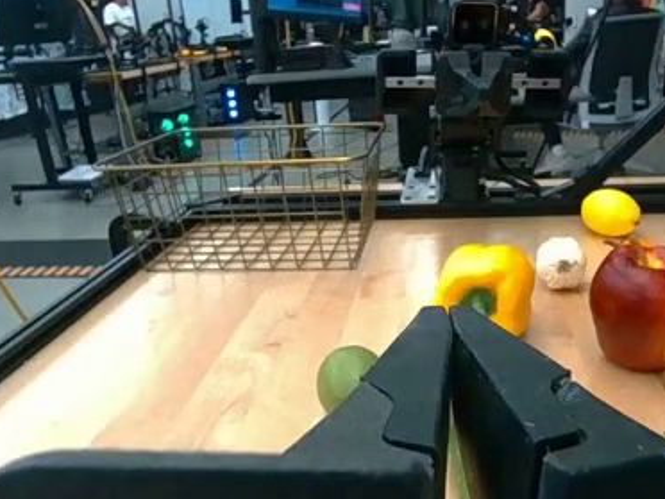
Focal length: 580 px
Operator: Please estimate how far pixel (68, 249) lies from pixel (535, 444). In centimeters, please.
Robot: They're about 376.3 cm apart.
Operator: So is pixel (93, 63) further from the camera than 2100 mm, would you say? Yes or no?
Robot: yes
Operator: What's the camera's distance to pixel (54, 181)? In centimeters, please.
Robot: Close to 453.0 cm.
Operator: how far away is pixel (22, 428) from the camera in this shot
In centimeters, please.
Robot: Around 41.2 cm.
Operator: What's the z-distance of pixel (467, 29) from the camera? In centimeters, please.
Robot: 55.6 cm from the camera.
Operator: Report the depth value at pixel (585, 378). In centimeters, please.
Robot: I'd say 39.0 cm.
